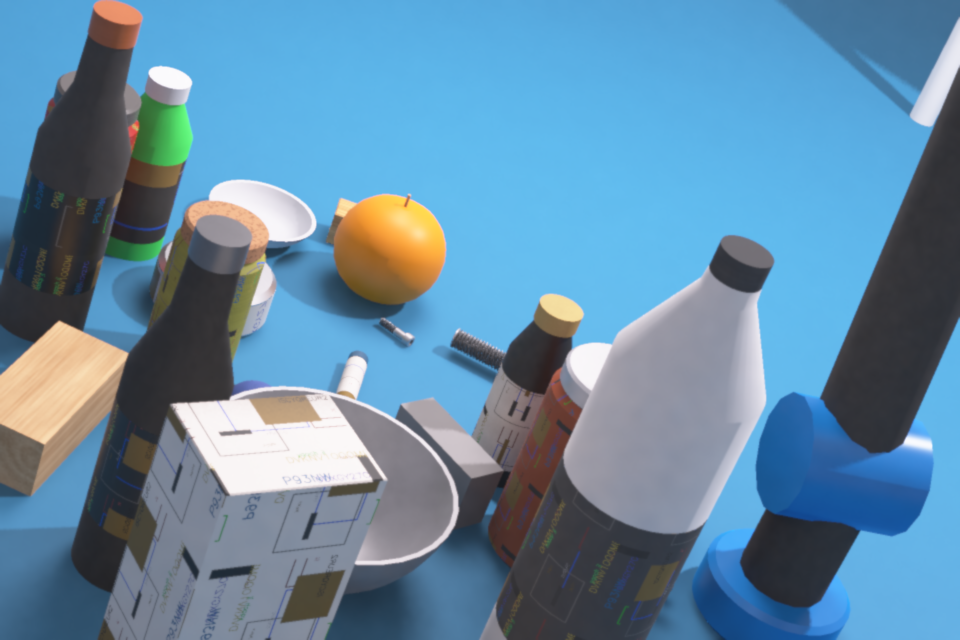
The camera's distance to the surface at x=673, y=547 comes out to 103 cm.
Of the bottle seen at x=644, y=462 and the marker seen at x=353, y=375, the one with the larger depth is the marker.
The 3D distance between the marker seen at x=353, y=375 and the bottle seen at x=644, y=462 comes to 36 cm.
Out of the bowl seen at x=271, y=208 and the surface at x=780, y=546, the one further from the camera is the bowl seen at x=271, y=208.
